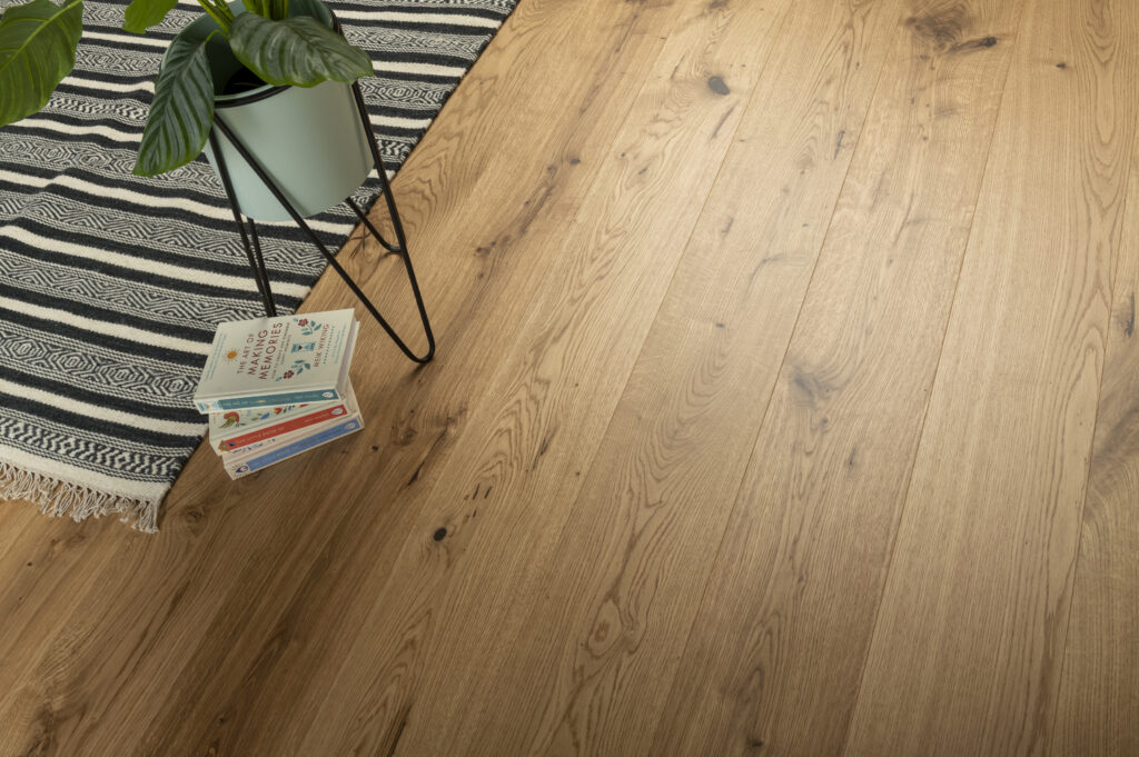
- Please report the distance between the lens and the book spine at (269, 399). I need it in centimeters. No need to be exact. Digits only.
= 166
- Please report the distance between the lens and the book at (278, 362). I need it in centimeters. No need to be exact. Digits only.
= 167
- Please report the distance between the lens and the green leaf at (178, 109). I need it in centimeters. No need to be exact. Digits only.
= 141
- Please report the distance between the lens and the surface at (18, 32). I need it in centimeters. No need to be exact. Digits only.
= 135
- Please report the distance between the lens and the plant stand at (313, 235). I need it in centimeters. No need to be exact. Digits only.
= 162
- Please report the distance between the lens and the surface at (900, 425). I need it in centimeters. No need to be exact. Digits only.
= 173
